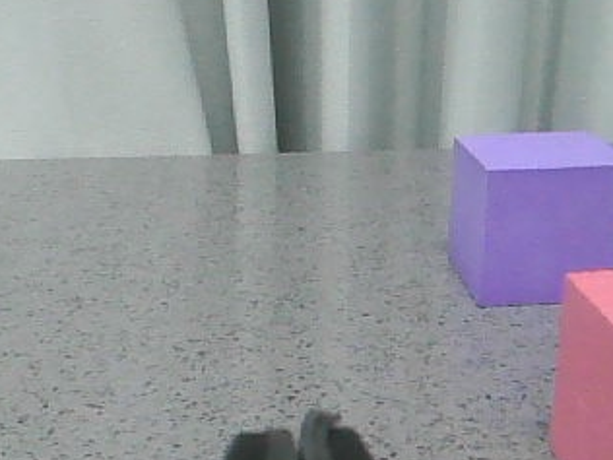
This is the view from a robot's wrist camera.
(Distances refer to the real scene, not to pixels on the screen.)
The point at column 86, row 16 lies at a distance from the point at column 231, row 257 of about 242 mm.
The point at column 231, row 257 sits 461 mm from the camera.
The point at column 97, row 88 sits 634 mm from the camera.
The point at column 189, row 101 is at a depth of 643 mm.
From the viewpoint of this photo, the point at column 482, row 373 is 342 mm away.
